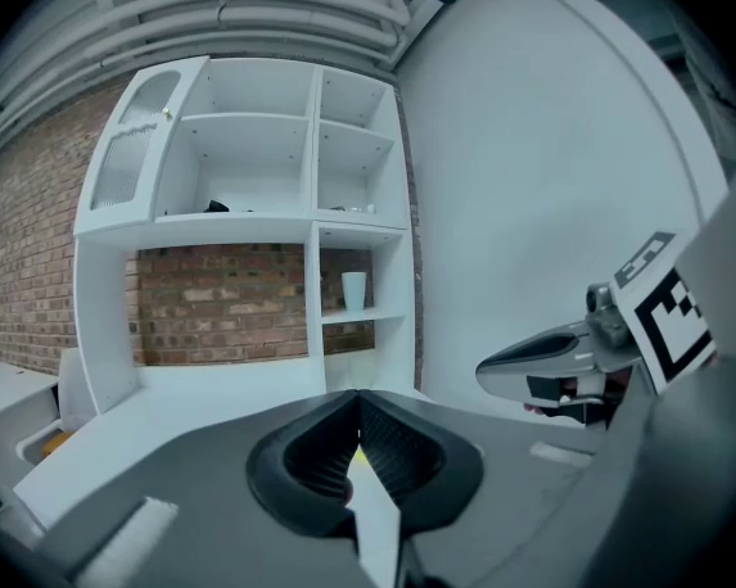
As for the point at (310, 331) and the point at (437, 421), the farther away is the point at (310, 331).
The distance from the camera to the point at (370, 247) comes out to 74 centimeters.
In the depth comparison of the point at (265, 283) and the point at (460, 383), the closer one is the point at (265, 283).
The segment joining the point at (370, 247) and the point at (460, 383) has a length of 73 centimeters.
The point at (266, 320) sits 70 centimeters from the camera.
